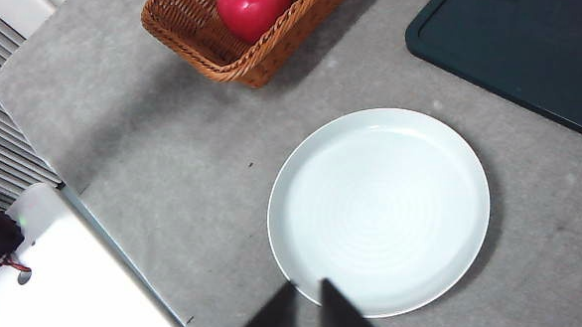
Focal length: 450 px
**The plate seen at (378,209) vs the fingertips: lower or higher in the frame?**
The plate seen at (378,209) is higher in the frame.

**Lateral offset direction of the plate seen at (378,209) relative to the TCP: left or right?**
Right, that's it.

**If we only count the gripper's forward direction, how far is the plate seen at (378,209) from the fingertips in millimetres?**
That'd be 246mm.

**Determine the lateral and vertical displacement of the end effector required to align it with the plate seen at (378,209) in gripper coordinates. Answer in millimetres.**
The gripper should go 61mm right and 85mm down.

